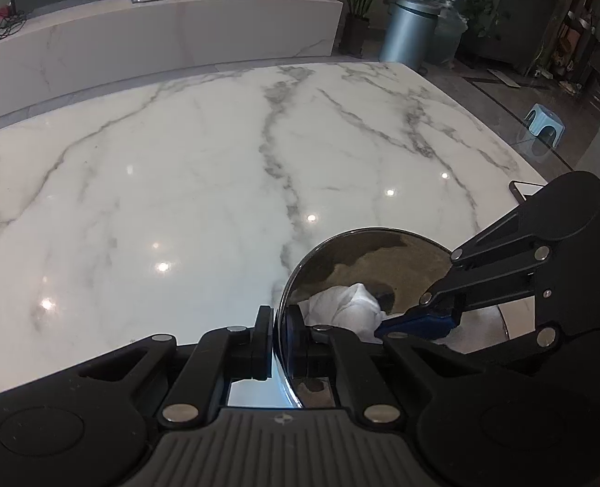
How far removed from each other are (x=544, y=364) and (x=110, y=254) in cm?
25.9

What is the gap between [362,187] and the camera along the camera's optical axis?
1.053 feet

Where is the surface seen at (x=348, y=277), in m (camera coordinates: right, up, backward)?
(0.028, -0.019, -0.195)

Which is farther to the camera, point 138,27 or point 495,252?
point 138,27

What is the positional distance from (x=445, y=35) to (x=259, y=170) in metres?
2.031

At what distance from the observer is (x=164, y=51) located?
1102 mm

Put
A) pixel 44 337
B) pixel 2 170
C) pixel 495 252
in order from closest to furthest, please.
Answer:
pixel 495 252, pixel 44 337, pixel 2 170

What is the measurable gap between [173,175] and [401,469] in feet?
0.945

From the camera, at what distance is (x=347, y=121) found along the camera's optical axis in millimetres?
393

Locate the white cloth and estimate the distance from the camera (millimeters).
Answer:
[344, 305], 179 millimeters

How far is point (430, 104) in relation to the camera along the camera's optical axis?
48.5 cm

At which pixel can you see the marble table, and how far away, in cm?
(165, 184), 27.6 cm

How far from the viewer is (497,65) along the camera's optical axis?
239.0 cm

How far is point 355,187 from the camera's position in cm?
31.8

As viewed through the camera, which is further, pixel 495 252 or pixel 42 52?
pixel 42 52

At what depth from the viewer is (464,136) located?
44.3 centimetres

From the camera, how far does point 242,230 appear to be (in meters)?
0.261

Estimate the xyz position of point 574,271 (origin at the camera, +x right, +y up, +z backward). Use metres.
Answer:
(0.102, -0.011, -0.097)

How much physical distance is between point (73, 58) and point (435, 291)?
1.346 m
